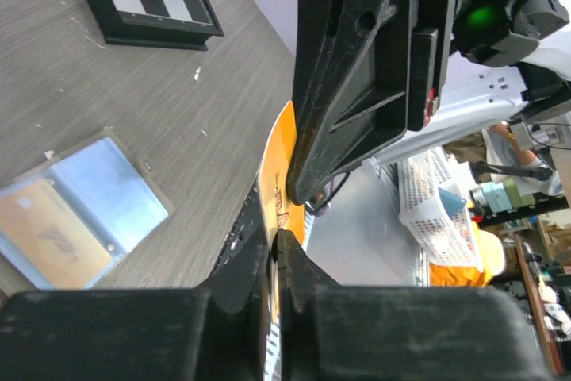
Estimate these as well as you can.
### In the direction the gripper is pointing, how far off is the gold VIP credit card located at (33, 216) in m?
0.066

### Left or right: which way must the jaws travel to line up with the gold VIP credit card located at (33, 216)?
left

### What's the horizontal offset of the orange card located at (283, 213) from the tool tip in this view in m?
right 0.006

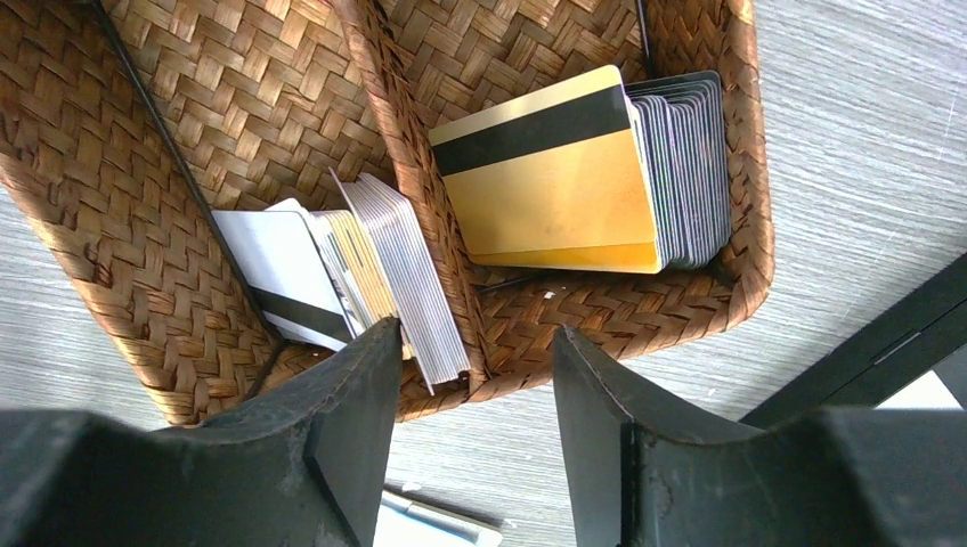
### In the direction the gripper is pointing, how far off is the wicker basket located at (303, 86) in m?
0.092

### Left or right: which way must the jaws travel to line up with the wicker basket?
left

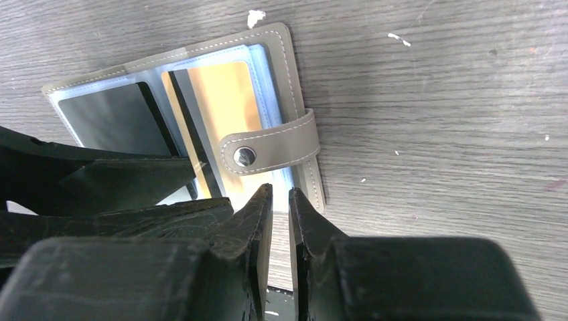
### In the direction the gripper is pointing, how far off is the card holder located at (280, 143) in m?
0.008

